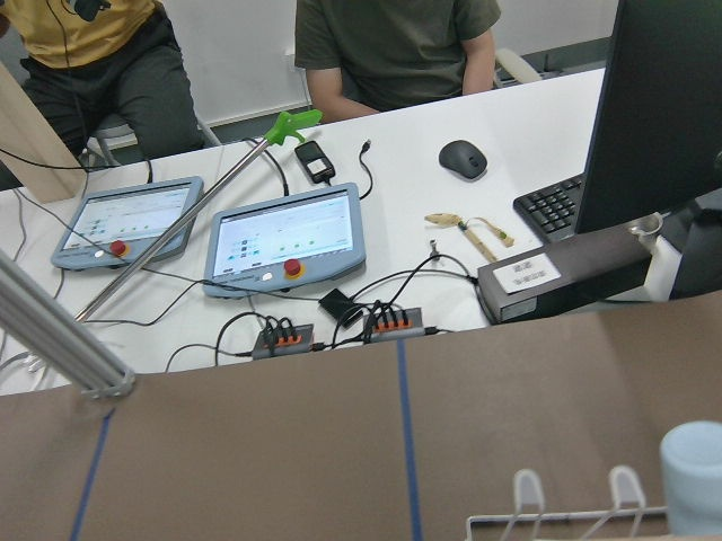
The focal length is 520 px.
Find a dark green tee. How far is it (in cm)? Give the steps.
Position in the image: (399, 50)
Edges: (296, 55), (464, 55)
Size in the image = 464 - 296 = 168 px
Physical size: about 43.5 cm
Depth = focal length * physical size / size in the image = 520 * 43.5 / 168 = 134.6 cm
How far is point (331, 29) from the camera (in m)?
1.286
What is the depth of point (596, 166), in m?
0.594
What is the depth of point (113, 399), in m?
0.707
